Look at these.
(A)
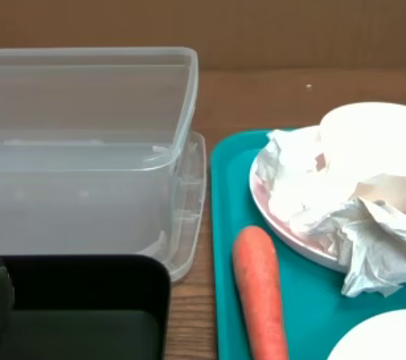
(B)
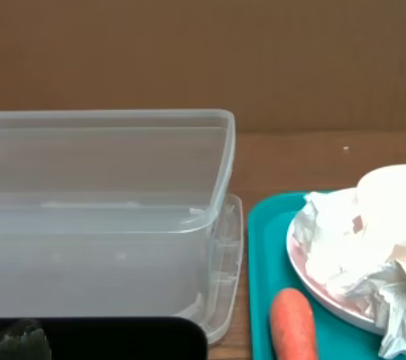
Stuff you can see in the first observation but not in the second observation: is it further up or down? down
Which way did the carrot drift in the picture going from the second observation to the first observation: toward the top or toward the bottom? toward the top
